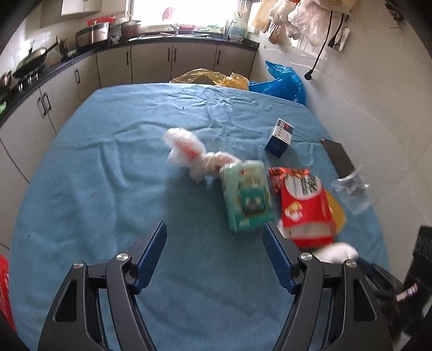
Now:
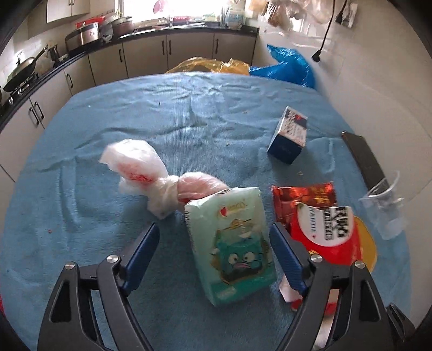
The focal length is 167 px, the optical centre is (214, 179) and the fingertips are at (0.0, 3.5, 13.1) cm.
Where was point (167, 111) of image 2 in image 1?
[191, 114]
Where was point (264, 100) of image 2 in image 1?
[261, 112]
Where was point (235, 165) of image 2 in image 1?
[243, 155]
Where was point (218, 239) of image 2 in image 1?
[239, 187]
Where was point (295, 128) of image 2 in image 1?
[283, 132]
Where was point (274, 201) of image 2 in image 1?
[269, 176]
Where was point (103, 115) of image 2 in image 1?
[135, 111]
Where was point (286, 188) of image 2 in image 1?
[276, 169]
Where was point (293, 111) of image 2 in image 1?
[283, 122]
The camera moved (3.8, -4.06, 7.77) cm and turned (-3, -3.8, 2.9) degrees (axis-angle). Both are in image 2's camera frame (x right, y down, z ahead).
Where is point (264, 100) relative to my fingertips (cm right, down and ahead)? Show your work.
In image 1: (261, 112)
Lens distortion: too large to triangulate
Estimated depth ~ 27.9 cm
Right of the camera ~ 9.3 cm
Down from the camera ~ -15.1 cm
Offset = (right, down, depth) - fingertips = (9.3, -15.1, 27.9) - (0.0, 3.5, 13.1) = (9.3, -18.6, 14.8) cm
If I closed now, would that point be between the fingertips? no
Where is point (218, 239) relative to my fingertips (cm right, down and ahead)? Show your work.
In image 1: (239, 187)
Lens distortion: small
With the camera's turn undone = (239, 187) rotated by (3, 3.8, -2.9) degrees = (251, 177)
Shift in y = 177 - 239 = -62 px
Pixels from centre = 177 - 179 = -2 px
Depth = (focal length * move down - pixels from centre * move ahead) / shift = (167 * (-4.06) - (-2) * 7.77) / (-62) = (-678.02 - (-15.54)) / (-62) = -662.48 / (-62) = 10.7 cm
Right of the camera ~ 0.2 cm
Down from the camera ~ 4.1 cm
Offset = (right, down, depth) - fingertips = (0.2, 4.1, 10.7) - (0.0, 3.5, 13.1) = (0.2, 0.6, -2.4) cm
If I closed now, would that point be between the fingertips? yes
